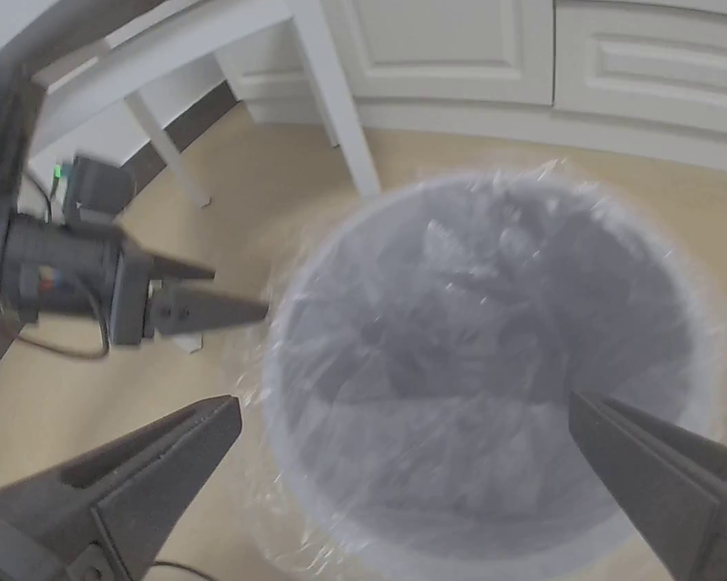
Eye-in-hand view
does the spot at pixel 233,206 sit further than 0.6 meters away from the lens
yes

